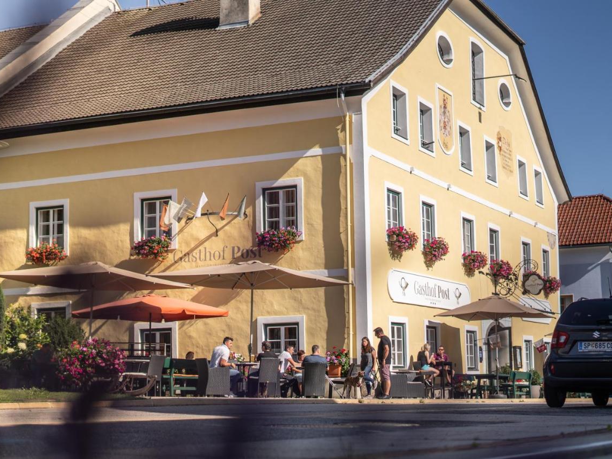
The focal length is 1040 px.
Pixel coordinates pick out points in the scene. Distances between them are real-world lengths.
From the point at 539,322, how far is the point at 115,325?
14881 mm

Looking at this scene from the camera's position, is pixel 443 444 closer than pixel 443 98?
Yes

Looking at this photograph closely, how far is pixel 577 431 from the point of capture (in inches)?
258

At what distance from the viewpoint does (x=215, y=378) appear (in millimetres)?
17407

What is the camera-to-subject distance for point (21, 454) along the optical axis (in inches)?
53.7

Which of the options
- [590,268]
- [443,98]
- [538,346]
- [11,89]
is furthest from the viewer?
[590,268]

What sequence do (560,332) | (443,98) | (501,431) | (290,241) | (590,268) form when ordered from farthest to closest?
1. (590,268)
2. (443,98)
3. (290,241)
4. (560,332)
5. (501,431)

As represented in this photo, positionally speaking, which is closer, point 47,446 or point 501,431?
point 47,446

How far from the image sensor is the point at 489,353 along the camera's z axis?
82.2 ft

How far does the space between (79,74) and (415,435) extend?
2.65 feet

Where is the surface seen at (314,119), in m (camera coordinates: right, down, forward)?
(0.16, -2.22, 20.95)

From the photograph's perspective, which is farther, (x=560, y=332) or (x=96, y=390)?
(x=560, y=332)

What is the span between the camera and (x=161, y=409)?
8.29m

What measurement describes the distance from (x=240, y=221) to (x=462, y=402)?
21.7ft

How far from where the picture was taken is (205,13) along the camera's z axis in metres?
26.9

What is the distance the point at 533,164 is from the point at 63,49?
102ft

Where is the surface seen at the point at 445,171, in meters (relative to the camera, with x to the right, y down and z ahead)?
(3.32, -1.38, 24.64)

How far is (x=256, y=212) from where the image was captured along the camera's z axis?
2134 centimetres

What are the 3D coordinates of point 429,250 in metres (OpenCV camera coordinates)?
(2.71, 0.46, 22.69)

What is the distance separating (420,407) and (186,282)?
8074 millimetres

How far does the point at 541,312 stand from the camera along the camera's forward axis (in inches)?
921

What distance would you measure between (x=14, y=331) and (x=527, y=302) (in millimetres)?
23873

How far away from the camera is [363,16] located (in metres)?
24.4
